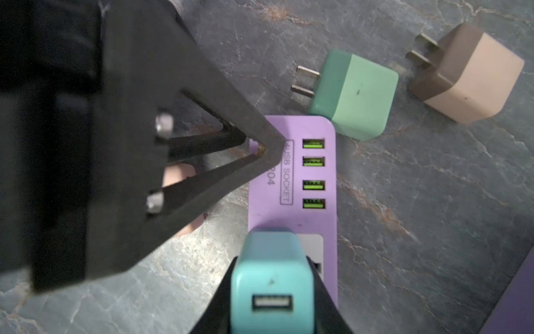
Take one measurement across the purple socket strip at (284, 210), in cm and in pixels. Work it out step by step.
Physical size: about 4.8 cm
Edge pixels: (248, 211), (336, 210)
Apparent size = sqrt((336 - 248)^2 + (211 - 210)^2) = 88 px
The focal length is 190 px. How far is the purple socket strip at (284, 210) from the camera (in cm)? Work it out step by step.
Distance from the camera = focal length * physical size / apparent size = 190 * 4.8 / 88 = 10.4 cm
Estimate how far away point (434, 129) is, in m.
0.138
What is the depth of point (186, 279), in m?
0.130
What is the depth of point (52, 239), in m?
0.039
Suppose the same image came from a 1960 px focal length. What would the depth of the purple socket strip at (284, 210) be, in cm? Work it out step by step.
Distance from the camera = focal length * physical size / apparent size = 1960 * 4.8 / 88 = 106.9 cm
